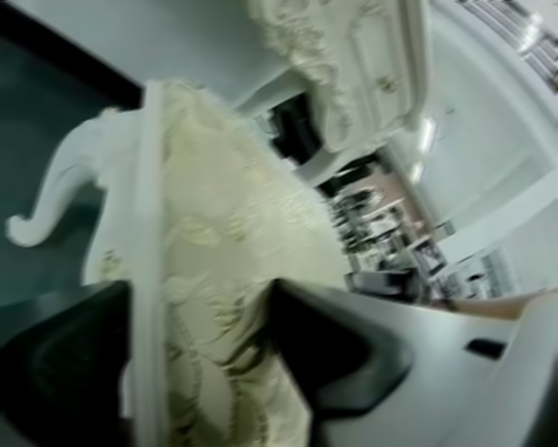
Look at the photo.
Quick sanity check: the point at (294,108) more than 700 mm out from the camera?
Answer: yes
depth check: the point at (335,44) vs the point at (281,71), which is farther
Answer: the point at (281,71)
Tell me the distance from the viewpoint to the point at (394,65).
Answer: 374 mm
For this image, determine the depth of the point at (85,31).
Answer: 367 mm
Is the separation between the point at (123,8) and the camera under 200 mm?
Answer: no
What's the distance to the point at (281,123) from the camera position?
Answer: 1049 mm
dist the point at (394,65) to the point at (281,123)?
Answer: 727 mm
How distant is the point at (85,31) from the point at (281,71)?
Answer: 685 mm
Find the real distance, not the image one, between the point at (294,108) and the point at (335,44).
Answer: 673 mm
